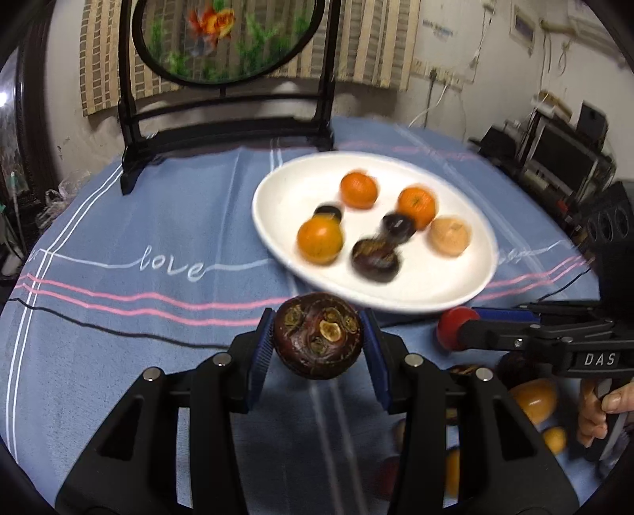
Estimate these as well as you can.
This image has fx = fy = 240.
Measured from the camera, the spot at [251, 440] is 11cm away.
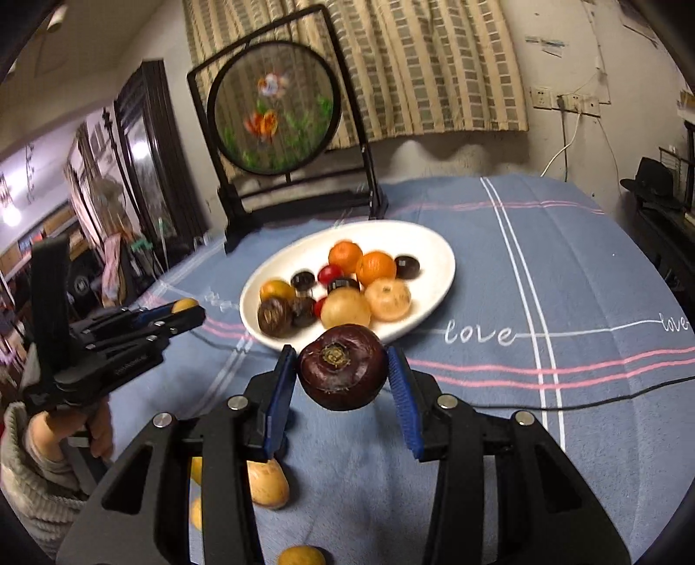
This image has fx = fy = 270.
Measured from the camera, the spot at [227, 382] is 25cm away.
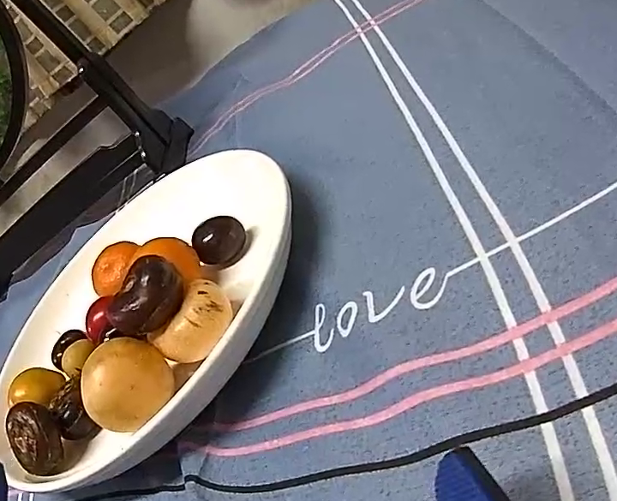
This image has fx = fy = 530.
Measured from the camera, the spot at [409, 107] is 30cm away.
